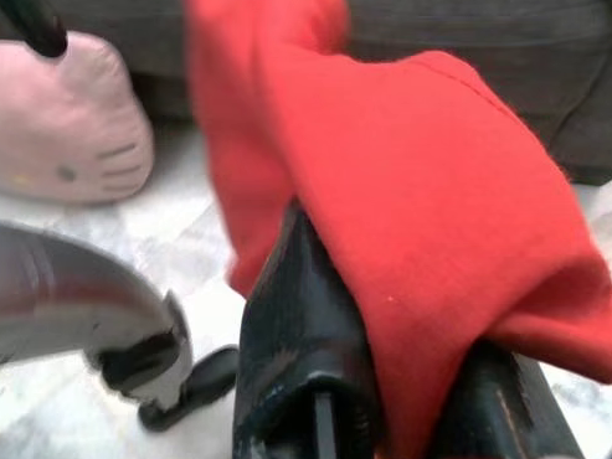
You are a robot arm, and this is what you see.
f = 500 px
Of the pink plush cushion near column 39, row 124 and pixel column 591, row 56, which lies nearer to the camera?
=> pixel column 591, row 56
Of pixel column 572, row 82 and pixel column 65, row 282, which lies nearer to the camera?
=> pixel column 65, row 282
Of pixel column 307, row 376 and pixel column 582, row 106, which lies nearer to the camera?
=> pixel column 307, row 376
Of pixel column 99, row 351 and pixel column 576, row 137, which lies nearer to the camera?
=> pixel column 99, row 351
